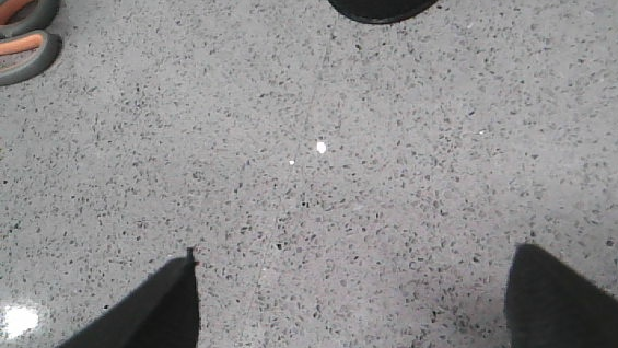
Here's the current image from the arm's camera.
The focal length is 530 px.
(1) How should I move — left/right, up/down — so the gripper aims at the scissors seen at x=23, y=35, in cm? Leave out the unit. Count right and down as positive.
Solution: -22.5, -1.1
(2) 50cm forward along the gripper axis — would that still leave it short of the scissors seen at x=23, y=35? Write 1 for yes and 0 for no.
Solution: 0
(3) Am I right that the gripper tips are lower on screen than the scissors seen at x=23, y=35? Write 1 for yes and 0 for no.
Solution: 1
